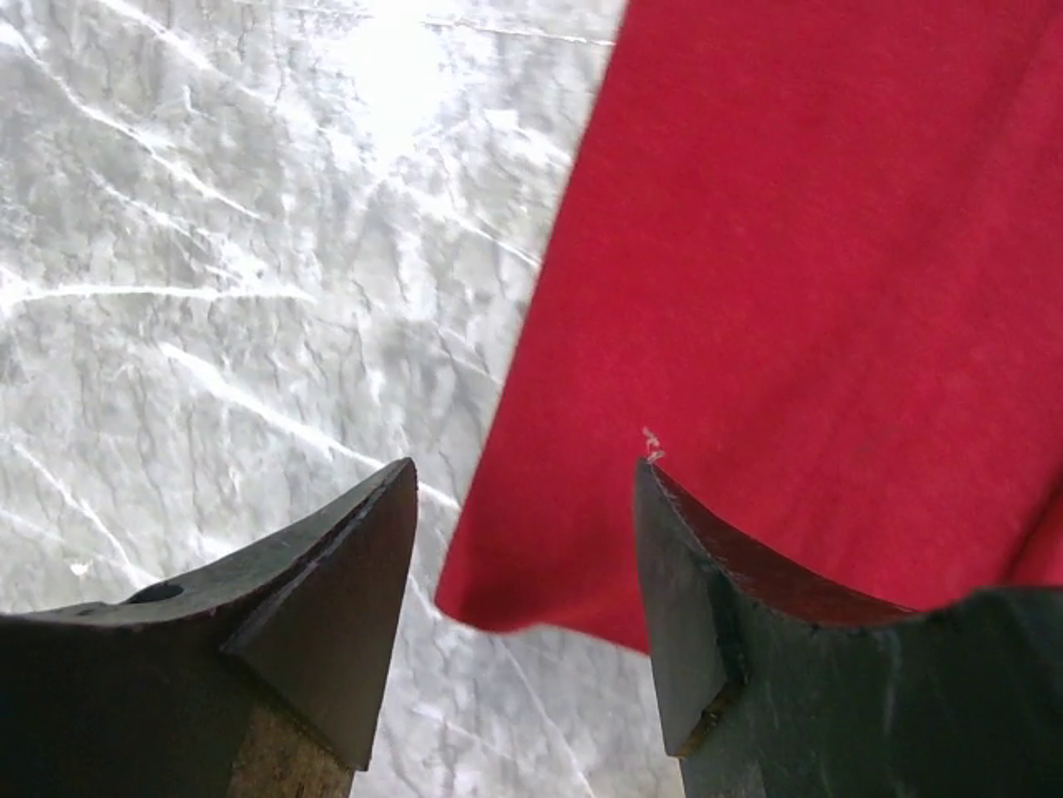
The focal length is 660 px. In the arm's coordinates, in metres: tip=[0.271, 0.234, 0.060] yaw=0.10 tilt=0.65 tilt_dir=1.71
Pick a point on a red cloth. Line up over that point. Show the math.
Red cloth: pixel (803, 281)
Where the gripper would land: (531, 426)
Gap right in the image ~ 0.075 m
Gap up in the image ~ 0.042 m
Image right, in the arm's axes = (cos(yaw), sin(yaw)) = (cos(0.10), sin(0.10)) = (0.995, 0.100)
Image up, in the arm's axes = (-sin(yaw), cos(yaw)) = (-0.100, 0.995)
Move = gap right * image right + gap up * image up = 0.075 * (0.995, 0.100) + 0.042 * (-0.100, 0.995) = (0.070, 0.049) m
New position = tip + move = (0.271, 0.234) + (0.070, 0.049) = (0.341, 0.283) m
Distance to move = sqrt(0.070**2 + 0.049**2) = 0.085 m
Lined up already (within 0.02 m)? 0.085 >= 0.02, so no
